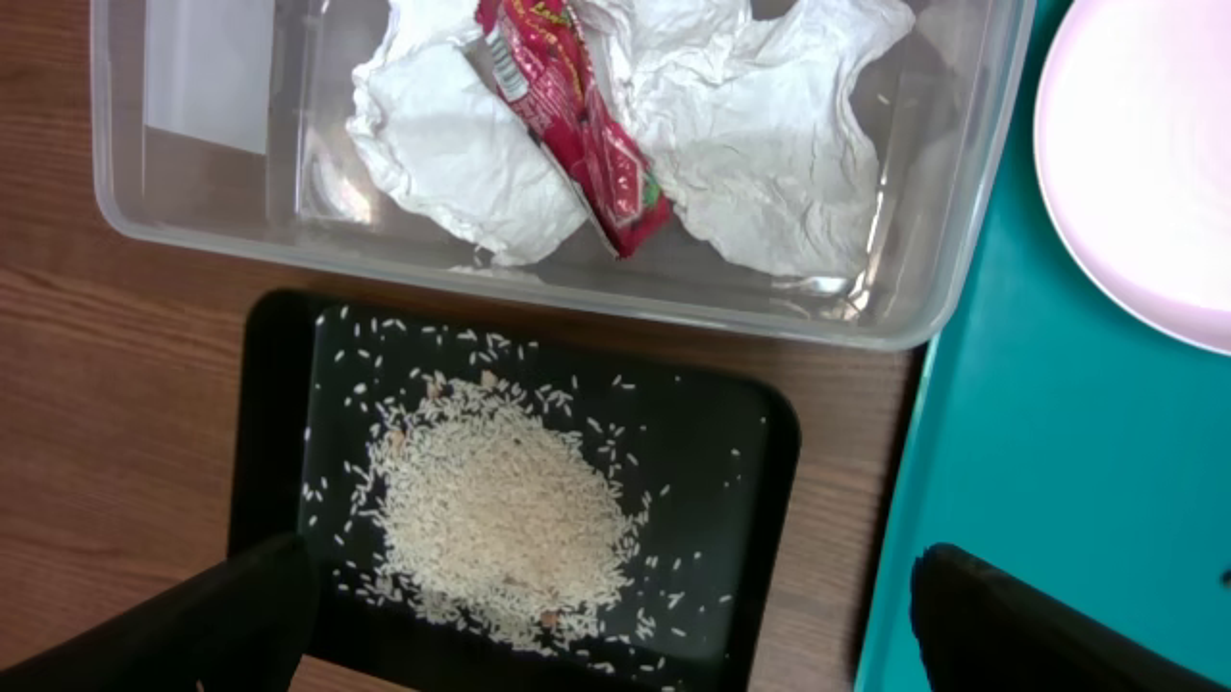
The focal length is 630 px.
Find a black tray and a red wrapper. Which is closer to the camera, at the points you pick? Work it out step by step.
Black tray: pixel (706, 414), depth ~ 30.2 cm
Red wrapper: pixel (541, 56), depth ~ 26.9 cm
Compare the depths: 26.9 < 30.2
Answer: red wrapper
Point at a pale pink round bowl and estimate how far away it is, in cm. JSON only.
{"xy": [1135, 87], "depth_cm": 24.6}
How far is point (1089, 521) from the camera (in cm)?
27.1
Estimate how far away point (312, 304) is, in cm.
34.0
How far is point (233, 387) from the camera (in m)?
0.362
